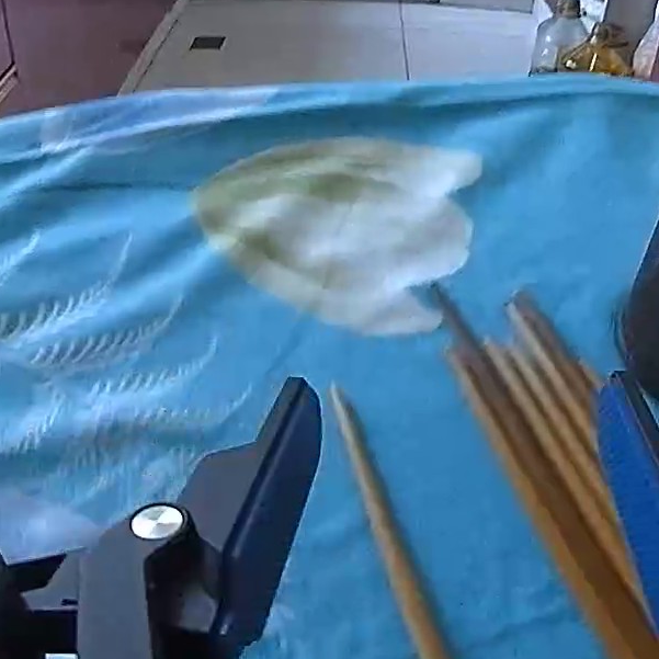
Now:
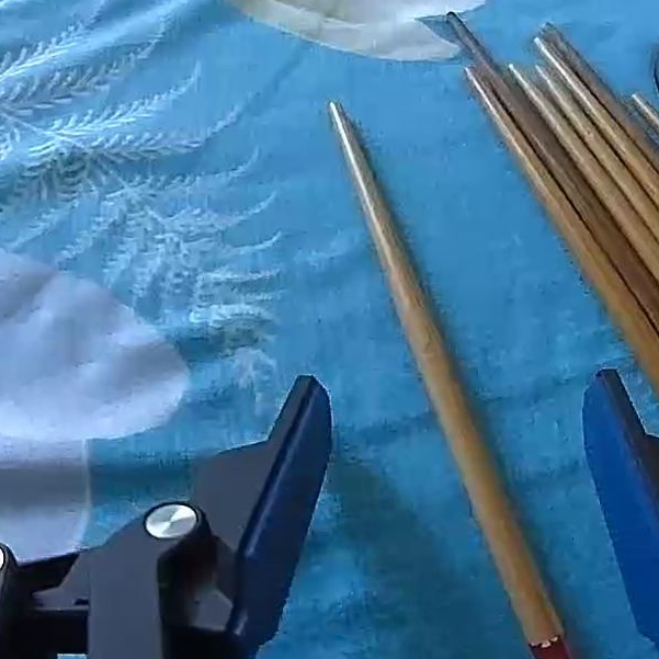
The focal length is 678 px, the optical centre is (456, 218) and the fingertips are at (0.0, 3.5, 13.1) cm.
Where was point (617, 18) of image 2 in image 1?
[585, 270]
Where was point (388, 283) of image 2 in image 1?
[381, 550]
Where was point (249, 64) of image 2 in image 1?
[258, 339]
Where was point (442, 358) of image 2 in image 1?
[423, 611]
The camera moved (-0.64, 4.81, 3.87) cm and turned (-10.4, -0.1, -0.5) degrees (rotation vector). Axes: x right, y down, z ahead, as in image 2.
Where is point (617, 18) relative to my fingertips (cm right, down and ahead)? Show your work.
Match in image 1: (585, 270)
Lens distortion: too large to triangulate
Depth ≈ 24.8 cm
Right of the camera ≈ 6.2 cm
Down from the camera ≈ -7.7 cm
From the fingertips = (right, down, depth) - fingertips = (6.2, -7.7, 24.8) - (0.0, 3.5, 13.1) = (6.2, -11.2, 11.7) cm
If I closed now, would that point be between the fingertips? no
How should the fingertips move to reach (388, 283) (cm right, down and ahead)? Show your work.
Match in image 1: (381, 550)
Lens distortion: too large to triangulate
Depth ≈ 15.5 cm
Right of the camera = (x - centre x) * depth / focal length = (388 - 456) * 15.5 / 678 = -1.6 cm
Down from the camera = (y - centre y) * depth / focal length = (283 - 218) * 15.5 / 678 = 1.5 cm
From the fingertips = (right, down, depth) - fingertips = (-1.6, 1.5, 15.5) - (0.0, 3.5, 13.1) = (-1.6, -2.0, 2.4) cm
If I closed now, would that point be between the fingertips? no
